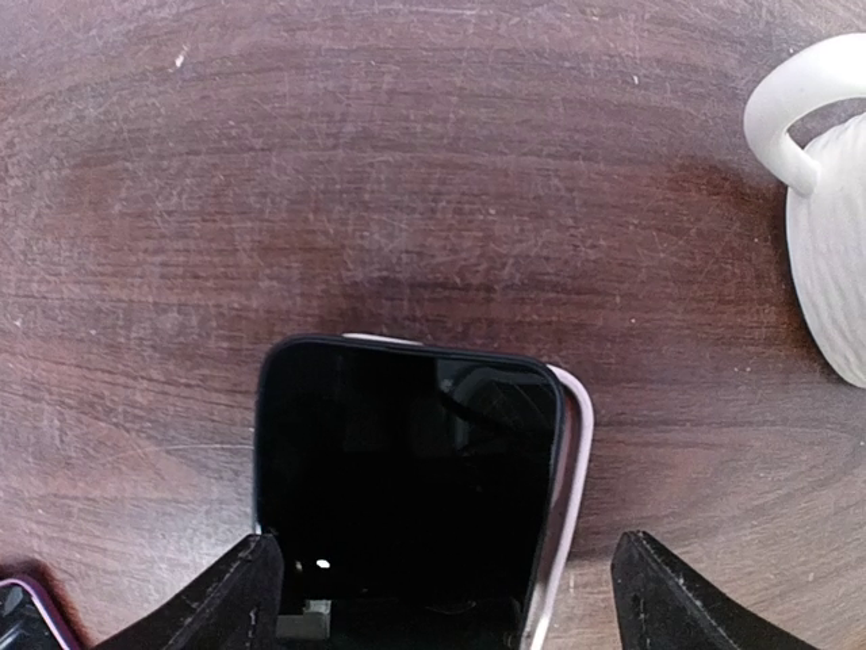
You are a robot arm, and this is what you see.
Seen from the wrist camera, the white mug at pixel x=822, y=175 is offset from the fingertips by 4.7 inches right.
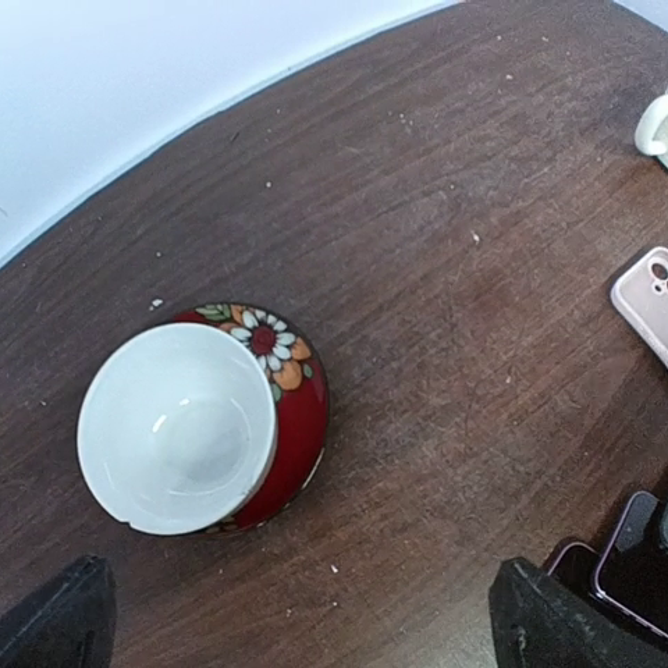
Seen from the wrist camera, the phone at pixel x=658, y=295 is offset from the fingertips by 10.4 inches right.
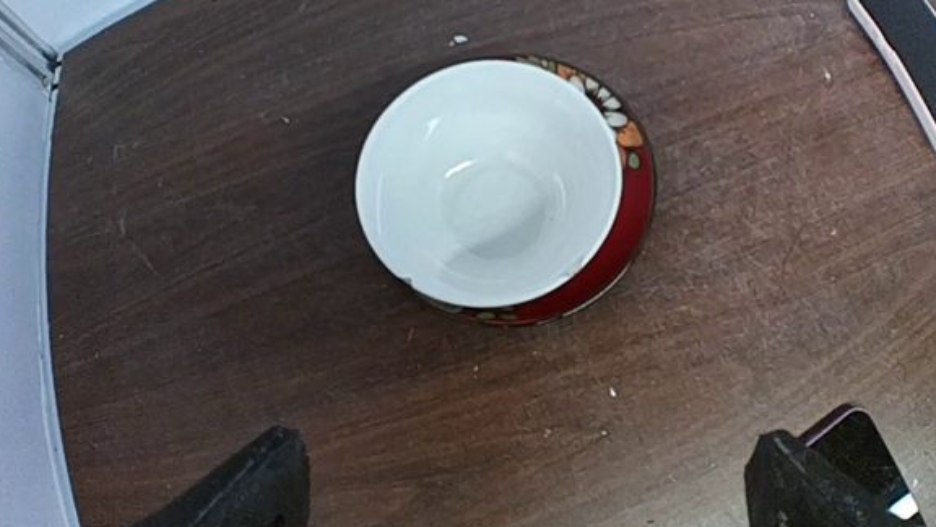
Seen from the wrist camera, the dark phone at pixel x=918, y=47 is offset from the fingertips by 11.4 inches right.
